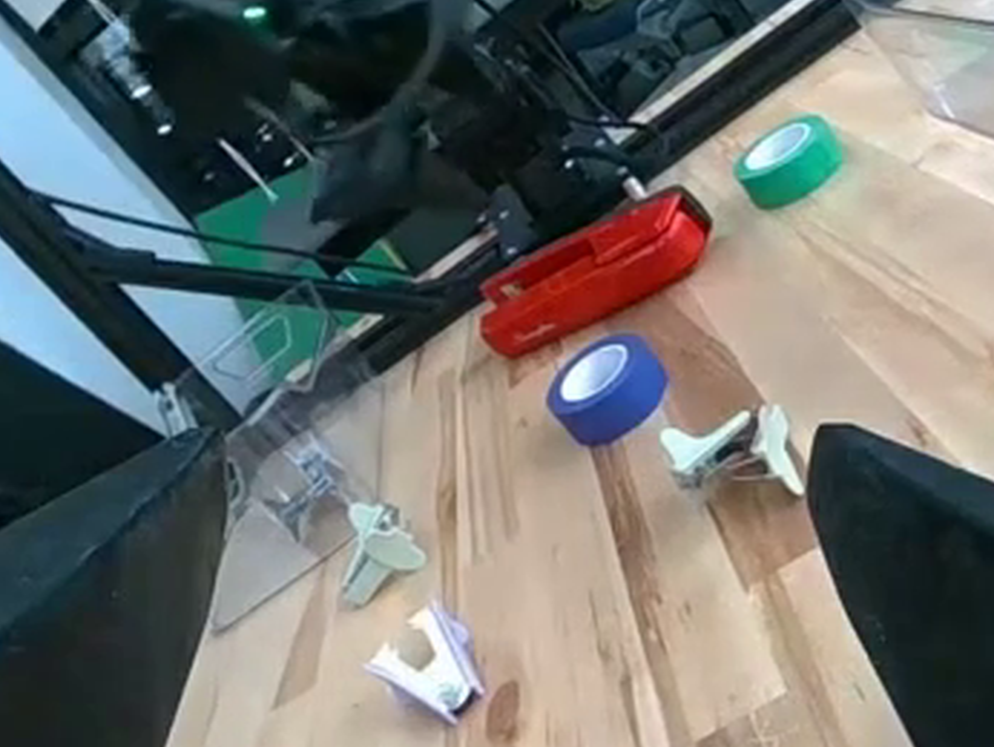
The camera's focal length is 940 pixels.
Which is narrower in reality: the green tape roll @ (788, 162) or the red stapler @ (630, 257)?
1. the red stapler
2. the green tape roll
2. the green tape roll
Work out the camera-relative left/right, up/down and forward/back move that takes the red stapler @ (630, 257) to the spot where the green tape roll @ (788, 162) is.
1. left: 3 inches, down: 2 inches and back: 1 inch
2. right: 3 inches, down: 2 inches and back: 1 inch
3. right: 3 inches, up: 2 inches and back: 1 inch
4. left: 3 inches, up: 2 inches and back: 1 inch
3. right: 3 inches, up: 2 inches and back: 1 inch
